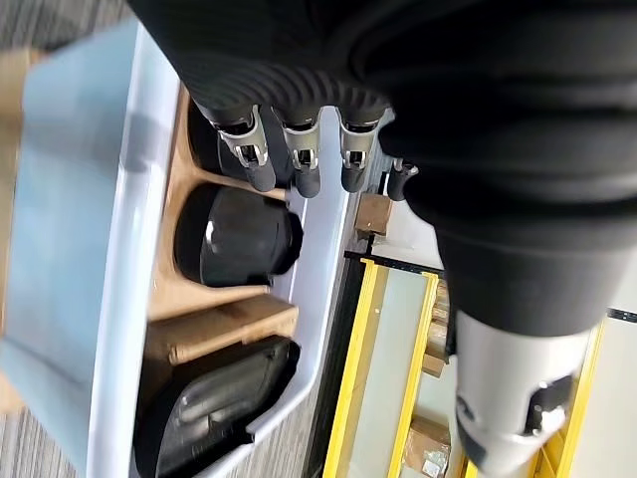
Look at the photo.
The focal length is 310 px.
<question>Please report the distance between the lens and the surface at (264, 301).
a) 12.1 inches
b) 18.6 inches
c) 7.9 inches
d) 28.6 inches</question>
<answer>b</answer>
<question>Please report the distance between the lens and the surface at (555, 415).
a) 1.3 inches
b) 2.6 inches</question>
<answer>b</answer>
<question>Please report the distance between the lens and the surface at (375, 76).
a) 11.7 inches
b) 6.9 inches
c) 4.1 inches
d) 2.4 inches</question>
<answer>d</answer>
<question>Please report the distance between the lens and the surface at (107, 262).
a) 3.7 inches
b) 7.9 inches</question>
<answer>b</answer>
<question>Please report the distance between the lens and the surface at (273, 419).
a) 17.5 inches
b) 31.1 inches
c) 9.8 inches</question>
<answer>a</answer>
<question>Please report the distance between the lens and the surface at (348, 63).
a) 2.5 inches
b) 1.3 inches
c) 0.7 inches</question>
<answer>a</answer>
